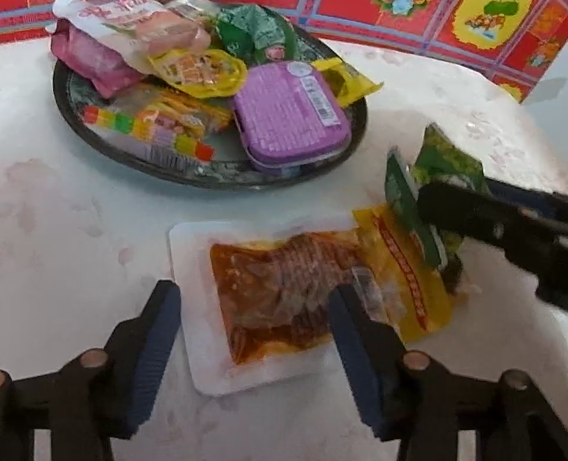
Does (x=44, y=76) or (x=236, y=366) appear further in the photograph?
(x=44, y=76)

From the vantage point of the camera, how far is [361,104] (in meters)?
0.19

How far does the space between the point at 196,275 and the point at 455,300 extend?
0.416 feet

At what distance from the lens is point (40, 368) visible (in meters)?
0.10

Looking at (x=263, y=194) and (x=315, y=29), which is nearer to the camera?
(x=263, y=194)

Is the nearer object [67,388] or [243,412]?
[67,388]

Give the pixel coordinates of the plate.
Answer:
[210, 173]

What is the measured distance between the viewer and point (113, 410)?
0.06m

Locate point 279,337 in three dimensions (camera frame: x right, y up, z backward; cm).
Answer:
(-0.1, -4.0, -12.9)

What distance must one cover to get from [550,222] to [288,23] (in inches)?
6.72

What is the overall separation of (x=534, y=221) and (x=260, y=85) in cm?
13.1

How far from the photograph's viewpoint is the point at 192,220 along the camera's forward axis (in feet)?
0.48

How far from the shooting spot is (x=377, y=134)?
0.21 metres

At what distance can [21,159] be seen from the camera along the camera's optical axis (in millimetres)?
131

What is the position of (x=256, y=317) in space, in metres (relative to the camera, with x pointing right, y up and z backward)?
(-0.010, -0.032, -0.130)

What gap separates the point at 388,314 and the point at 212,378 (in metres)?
0.07

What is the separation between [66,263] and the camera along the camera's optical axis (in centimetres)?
11.9

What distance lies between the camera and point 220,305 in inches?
5.13

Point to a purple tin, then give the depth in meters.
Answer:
[292,115], 0.151 meters
